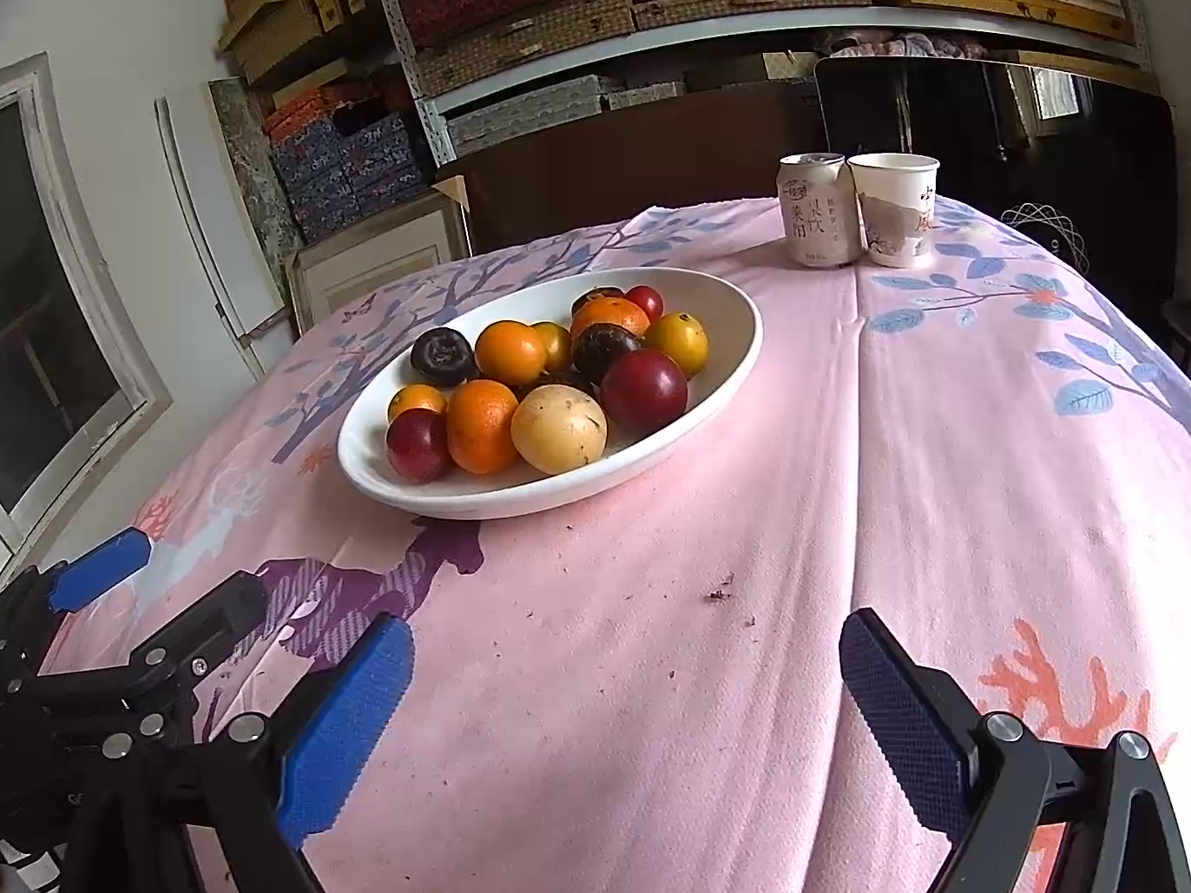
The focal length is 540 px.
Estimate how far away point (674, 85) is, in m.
1.003
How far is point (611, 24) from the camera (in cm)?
87.5
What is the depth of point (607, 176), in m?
1.099
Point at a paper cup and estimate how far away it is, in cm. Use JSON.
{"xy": [892, 181], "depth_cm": 31.2}
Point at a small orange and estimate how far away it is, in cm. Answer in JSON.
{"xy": [483, 409], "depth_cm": 24.1}
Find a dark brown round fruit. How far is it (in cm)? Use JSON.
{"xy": [603, 342], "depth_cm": 26.2}
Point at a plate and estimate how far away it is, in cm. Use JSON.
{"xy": [728, 314], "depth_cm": 31.0}
